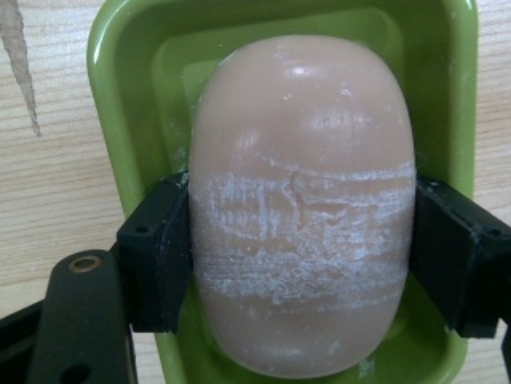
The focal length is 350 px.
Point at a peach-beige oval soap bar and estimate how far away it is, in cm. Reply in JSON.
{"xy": [302, 165], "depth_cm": 6.9}
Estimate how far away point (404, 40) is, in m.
0.098
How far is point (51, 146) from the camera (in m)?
0.122
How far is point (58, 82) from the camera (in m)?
0.116
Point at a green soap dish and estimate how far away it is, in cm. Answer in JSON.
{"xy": [160, 40], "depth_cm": 9.7}
